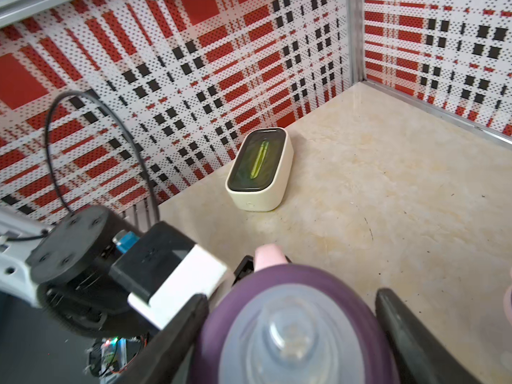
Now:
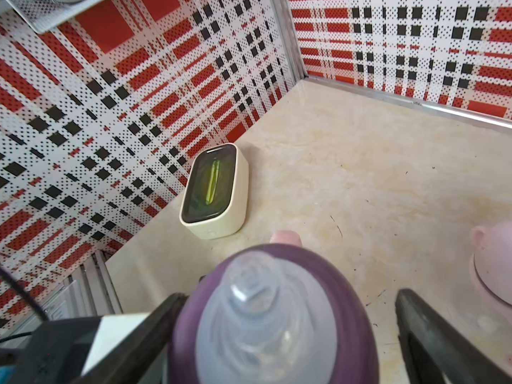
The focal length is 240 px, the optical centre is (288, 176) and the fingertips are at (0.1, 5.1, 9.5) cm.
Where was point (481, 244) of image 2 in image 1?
out of view
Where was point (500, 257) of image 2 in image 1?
out of view
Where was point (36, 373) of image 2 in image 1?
[145, 255]
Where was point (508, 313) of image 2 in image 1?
out of view
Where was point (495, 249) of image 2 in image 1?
out of view
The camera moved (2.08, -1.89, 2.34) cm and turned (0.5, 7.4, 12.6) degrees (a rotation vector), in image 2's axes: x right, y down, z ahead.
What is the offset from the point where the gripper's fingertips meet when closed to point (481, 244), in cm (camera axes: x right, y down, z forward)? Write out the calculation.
Same point in image 1: out of view, so can't triangulate
Depth ≈ 22.5 cm
Right of the camera ≈ 18.2 cm
Down from the camera ≈ 6.0 cm
Offset = (right, down, depth) - fingertips = (18.2, 6.0, 22.5) - (0.1, 5.1, 9.5) = (18.1, 0.9, 13.0) cm
Would closing now pinch that exact spot? no
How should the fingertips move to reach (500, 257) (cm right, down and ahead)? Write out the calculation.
Same point in image 1: out of view, so can't triangulate
Depth ≈ 20.2 cm
Right of the camera ≈ 17.9 cm
Down from the camera ≈ 6.4 cm
Offset = (right, down, depth) - fingertips = (17.9, 6.4, 20.2) - (0.1, 5.1, 9.5) = (17.8, 1.3, 10.7) cm
Would closing now pinch that exact spot? no
